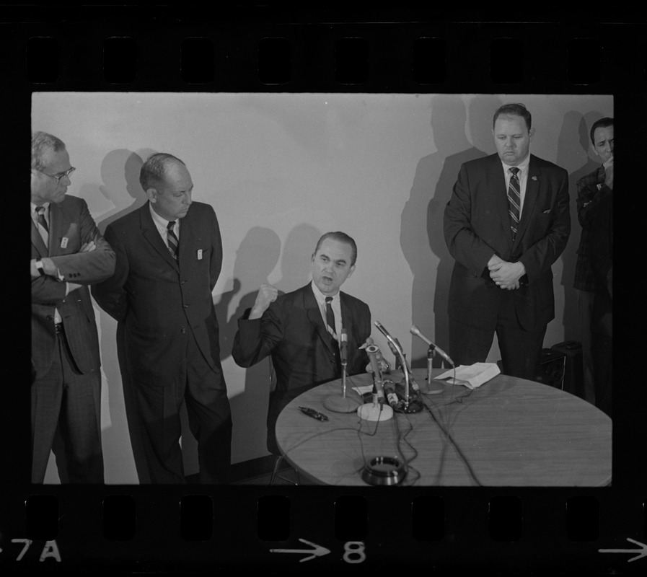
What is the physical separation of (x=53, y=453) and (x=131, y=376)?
419mm

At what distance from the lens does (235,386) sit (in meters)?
2.46

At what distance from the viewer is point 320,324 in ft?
8.01

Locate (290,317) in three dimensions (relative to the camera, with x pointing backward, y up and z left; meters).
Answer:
(-2.43, -0.11, 0.13)

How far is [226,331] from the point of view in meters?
2.43

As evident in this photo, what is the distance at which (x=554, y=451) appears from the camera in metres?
2.28

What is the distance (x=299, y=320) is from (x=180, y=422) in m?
0.63

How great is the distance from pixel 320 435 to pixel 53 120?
1.52 meters

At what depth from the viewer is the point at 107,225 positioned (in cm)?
238

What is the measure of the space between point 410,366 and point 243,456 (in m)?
0.74

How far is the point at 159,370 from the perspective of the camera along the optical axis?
8.04 feet

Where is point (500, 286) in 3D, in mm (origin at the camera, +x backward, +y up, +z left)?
(-2443, 7, -683)

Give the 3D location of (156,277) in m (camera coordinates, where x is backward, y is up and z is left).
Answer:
(-2.41, 0.04, 0.64)

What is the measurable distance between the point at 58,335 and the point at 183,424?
0.58 m

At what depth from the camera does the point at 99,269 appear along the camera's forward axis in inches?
94.0

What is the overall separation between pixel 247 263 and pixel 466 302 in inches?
33.6

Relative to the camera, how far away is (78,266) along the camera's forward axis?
238 centimetres

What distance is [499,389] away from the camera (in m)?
2.41
